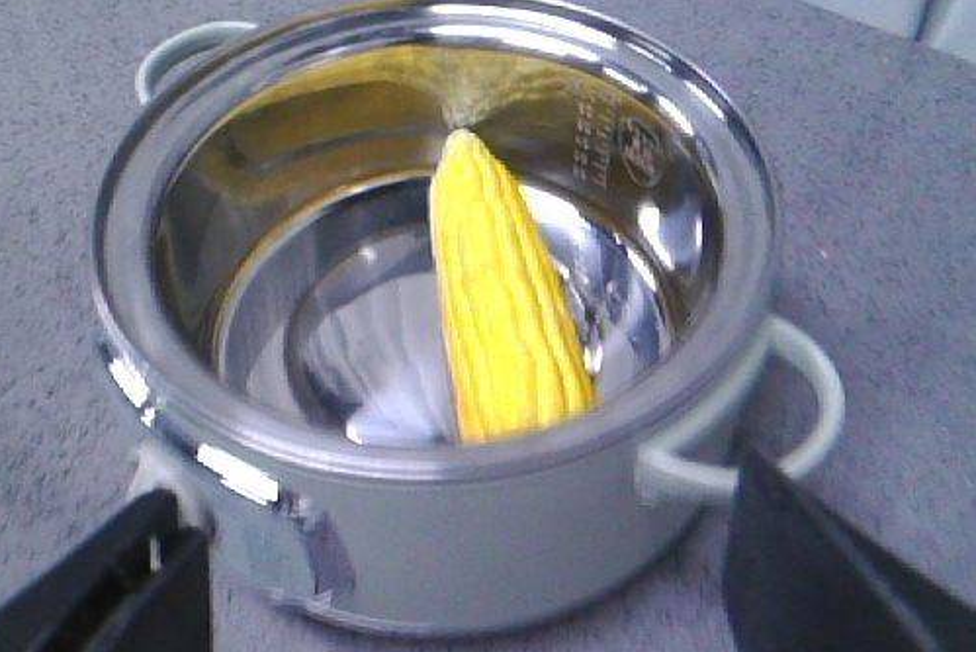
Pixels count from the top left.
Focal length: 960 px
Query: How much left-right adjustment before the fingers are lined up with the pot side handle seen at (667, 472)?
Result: 6.1 centimetres right
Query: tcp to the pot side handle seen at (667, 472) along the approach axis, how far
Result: 14.5 centimetres
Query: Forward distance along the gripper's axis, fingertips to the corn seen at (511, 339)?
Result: 21.2 centimetres
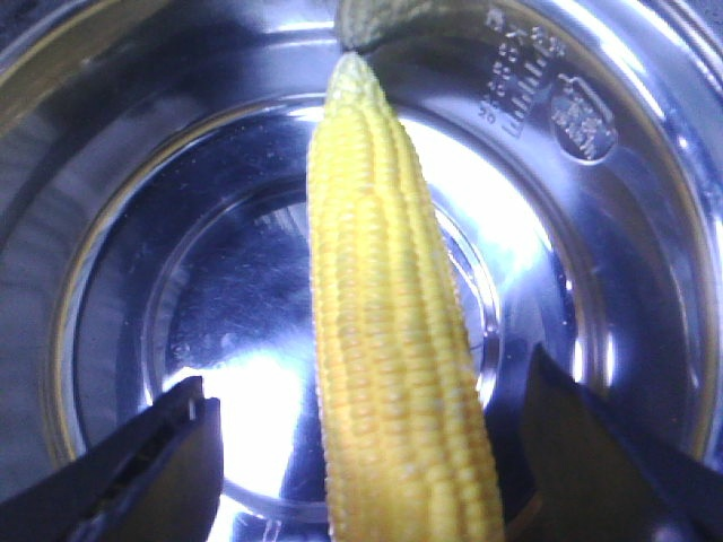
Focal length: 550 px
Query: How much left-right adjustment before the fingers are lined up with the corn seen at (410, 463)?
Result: 1.0 centimetres right
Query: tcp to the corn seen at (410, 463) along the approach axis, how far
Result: 1.7 centimetres
